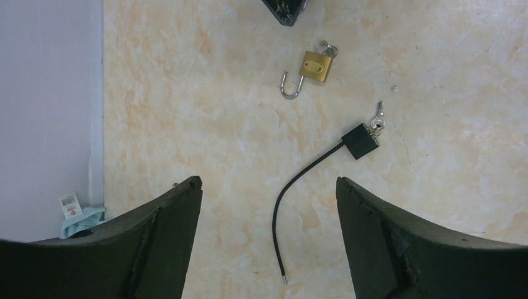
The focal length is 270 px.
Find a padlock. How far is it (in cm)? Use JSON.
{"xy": [315, 65], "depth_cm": 33.4}
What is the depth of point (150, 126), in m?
0.495
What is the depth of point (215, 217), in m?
0.451
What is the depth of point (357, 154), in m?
0.319
